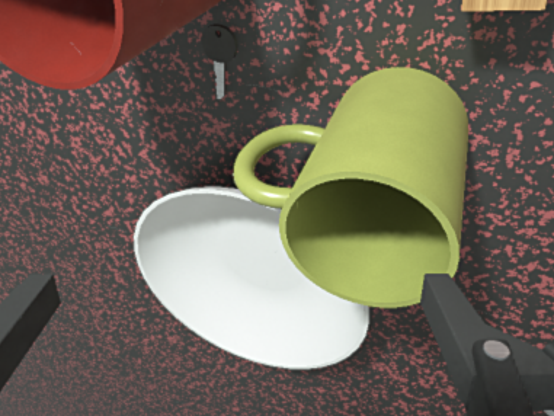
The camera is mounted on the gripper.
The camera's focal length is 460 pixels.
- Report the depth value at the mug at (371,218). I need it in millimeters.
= 247
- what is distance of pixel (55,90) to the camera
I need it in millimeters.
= 330
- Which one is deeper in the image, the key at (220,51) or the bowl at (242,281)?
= bowl
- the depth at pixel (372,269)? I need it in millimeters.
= 220
